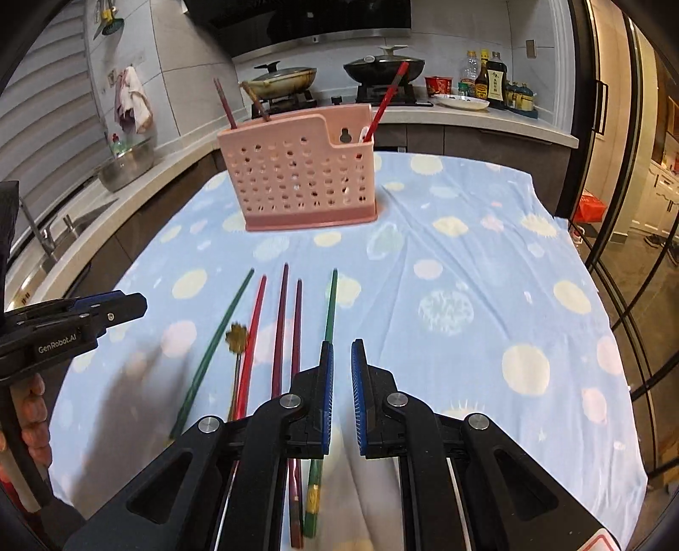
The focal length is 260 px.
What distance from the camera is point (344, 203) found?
31.6 centimetres

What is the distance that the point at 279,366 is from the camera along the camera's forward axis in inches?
7.89

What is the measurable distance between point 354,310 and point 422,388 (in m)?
0.092

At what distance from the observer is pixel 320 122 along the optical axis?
0.780ft

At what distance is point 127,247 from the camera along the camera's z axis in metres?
0.502

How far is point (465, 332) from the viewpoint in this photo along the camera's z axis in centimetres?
20.4

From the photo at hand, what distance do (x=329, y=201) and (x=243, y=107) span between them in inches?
52.09

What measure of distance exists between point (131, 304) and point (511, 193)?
0.525 metres

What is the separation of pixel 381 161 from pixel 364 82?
65.7cm

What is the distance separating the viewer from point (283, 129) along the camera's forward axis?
24.4 cm

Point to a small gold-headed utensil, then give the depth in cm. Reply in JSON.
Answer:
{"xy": [237, 337], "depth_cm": 21.7}

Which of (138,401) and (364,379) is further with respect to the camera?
(138,401)

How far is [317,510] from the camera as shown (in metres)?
0.121

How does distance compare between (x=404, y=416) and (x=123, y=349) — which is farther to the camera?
(x=123, y=349)

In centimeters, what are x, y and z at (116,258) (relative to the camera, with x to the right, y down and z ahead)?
(-55.1, -6.5, 46.9)

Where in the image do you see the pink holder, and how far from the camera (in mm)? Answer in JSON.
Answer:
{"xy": [304, 182], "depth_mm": 295}

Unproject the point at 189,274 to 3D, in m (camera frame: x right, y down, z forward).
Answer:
(-0.197, -0.015, 0.304)

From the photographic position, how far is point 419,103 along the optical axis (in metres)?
0.698

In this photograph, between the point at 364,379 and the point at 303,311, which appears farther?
the point at 303,311
